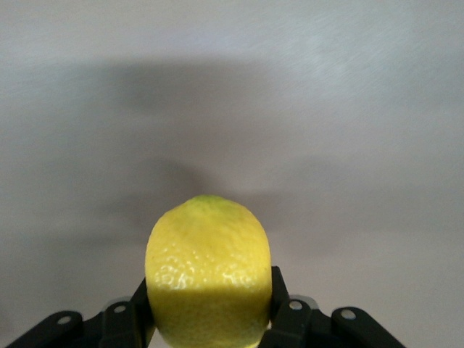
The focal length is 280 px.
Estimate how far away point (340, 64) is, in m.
0.183
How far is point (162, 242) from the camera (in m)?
0.124
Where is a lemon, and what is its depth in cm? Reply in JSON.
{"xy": [208, 254], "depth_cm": 11.7}
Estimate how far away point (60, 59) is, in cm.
18.7
